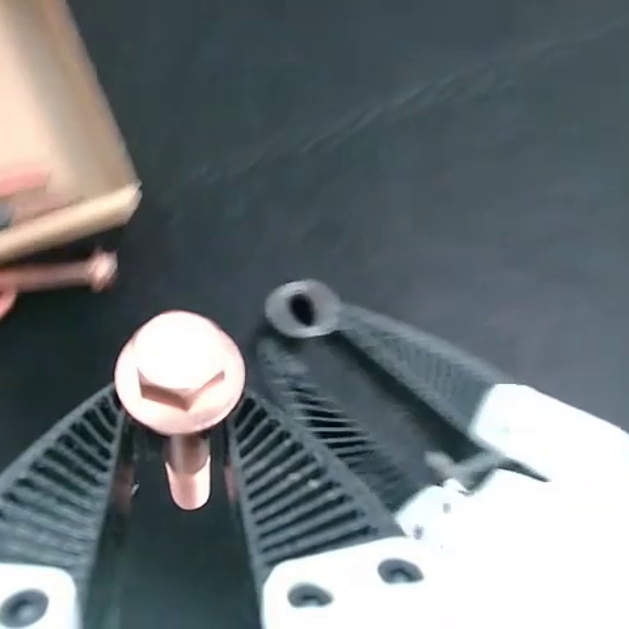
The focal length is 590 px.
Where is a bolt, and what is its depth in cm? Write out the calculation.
Position in the image: (180, 374)
Endpoints: (148, 427), (244, 376)
Apparent span = sqrt((244 - 148)^2 + (427 - 376)^2) = 109 px
True span: about 1.9 cm
Distance from the camera = focal length * true span / apparent span = 590 * 1.9 / 109 = 10.3 cm
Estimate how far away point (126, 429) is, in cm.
11.0
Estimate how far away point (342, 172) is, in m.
0.316
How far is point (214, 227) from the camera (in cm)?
30.3
